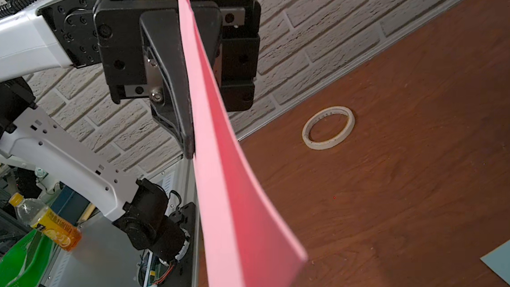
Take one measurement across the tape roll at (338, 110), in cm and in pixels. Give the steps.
Actual span ~ 9.2 cm
Edges: (304, 142), (352, 114)
Span in pixels = sqrt((352 - 304)**2 + (142 - 114)**2) = 56 px
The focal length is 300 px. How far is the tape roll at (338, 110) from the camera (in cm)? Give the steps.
Depth = focal length * actual span / span in pixels = 300 * 9.2 / 56 = 49.3 cm
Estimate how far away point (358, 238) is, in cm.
37.3
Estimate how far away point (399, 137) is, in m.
0.431
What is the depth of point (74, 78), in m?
0.713
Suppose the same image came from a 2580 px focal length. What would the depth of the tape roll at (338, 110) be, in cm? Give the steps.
Depth = focal length * actual span / span in pixels = 2580 * 9.2 / 56 = 423.9 cm
